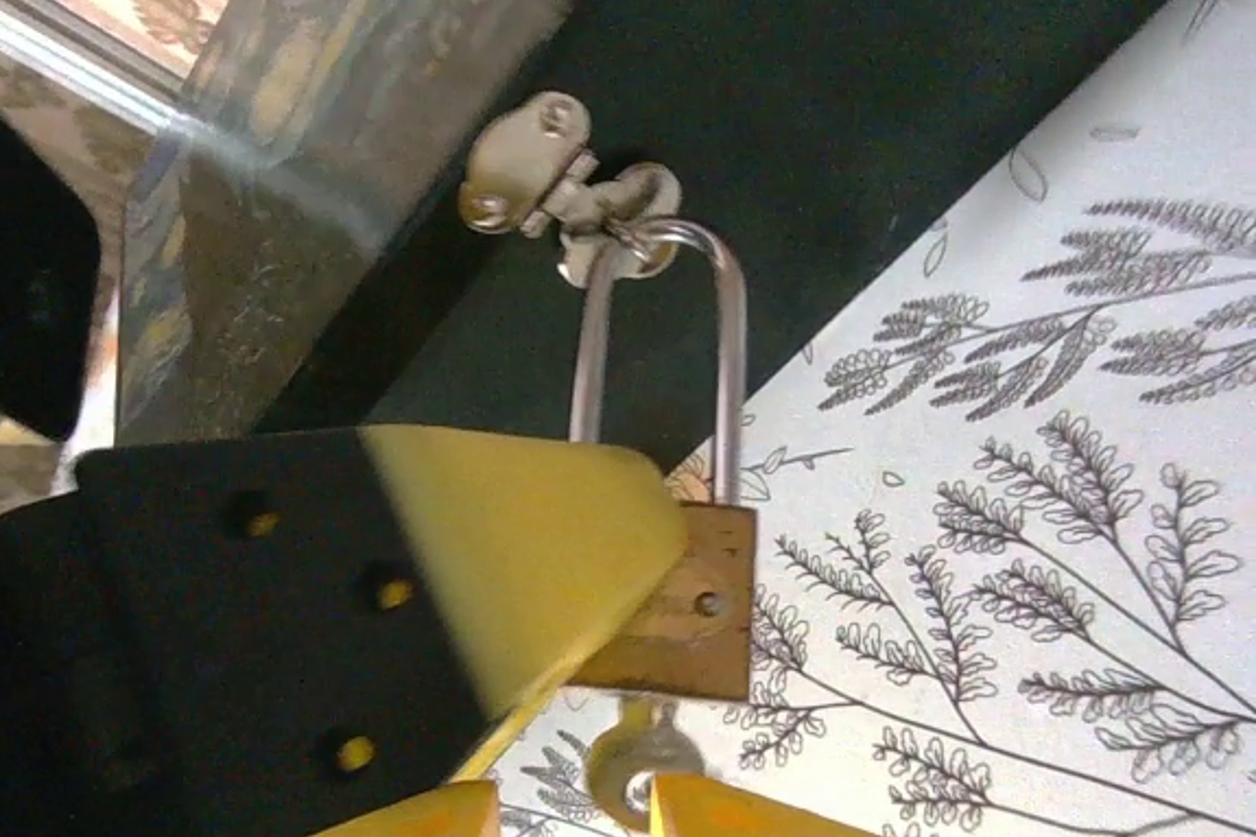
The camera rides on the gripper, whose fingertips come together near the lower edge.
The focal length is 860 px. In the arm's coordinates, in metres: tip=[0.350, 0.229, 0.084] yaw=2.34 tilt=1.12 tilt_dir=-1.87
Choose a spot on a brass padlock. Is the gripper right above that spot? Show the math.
Brass padlock: pixel (684, 647)
Going straight down, the gripper lands at: (574, 820)
Gap right in the image ≈ 0.006 m
Gap up in the image ≈ 0.021 m
Image right, in the arm's axes = (cos(yaw), sin(yaw)) = (cos(2.34), sin(2.34)) = (-0.696, 0.718)
Image up, in the arm's axes = (-sin(yaw), cos(yaw)) = (-0.718, -0.696)
Move = gap right × image right + gap up × image up = 0.006 × (-0.696, 0.718) + 0.021 × (-0.718, -0.696) = (-0.019, -0.010) m
New position = tip + move = (0.350, 0.229) + (-0.019, -0.010) = (0.331, 0.219) m
Distance to move = √((-0.019)² + (-0.010)²) = 0.021 m
Lined up (within 0.02 m)? 0.021 ≥ 0.02, so no
